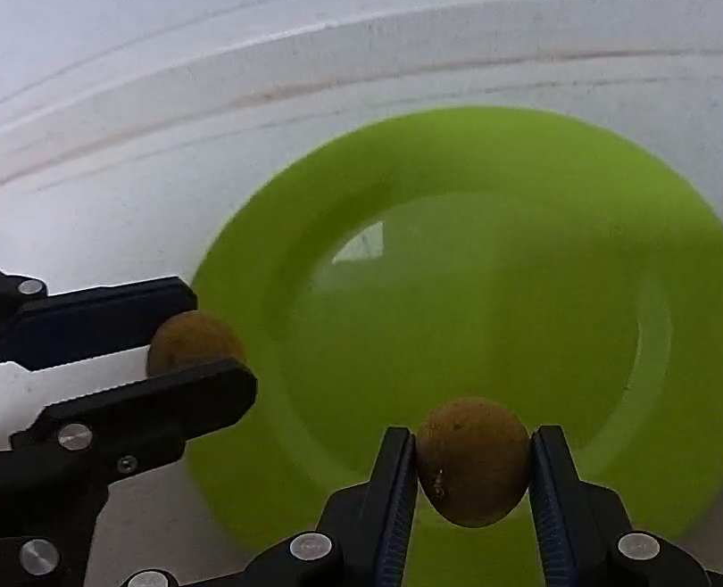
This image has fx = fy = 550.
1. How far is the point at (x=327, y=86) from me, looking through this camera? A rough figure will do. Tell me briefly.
Depth: 13 inches.
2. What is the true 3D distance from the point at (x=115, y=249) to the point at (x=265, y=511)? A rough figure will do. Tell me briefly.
I'd say 7 inches.
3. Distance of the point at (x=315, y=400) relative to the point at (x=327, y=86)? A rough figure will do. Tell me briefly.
Around 8 inches, point to point.
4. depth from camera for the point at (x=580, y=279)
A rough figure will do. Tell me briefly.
Somewhere near 8 inches.
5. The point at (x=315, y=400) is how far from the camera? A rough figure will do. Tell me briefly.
8 inches, roughly.
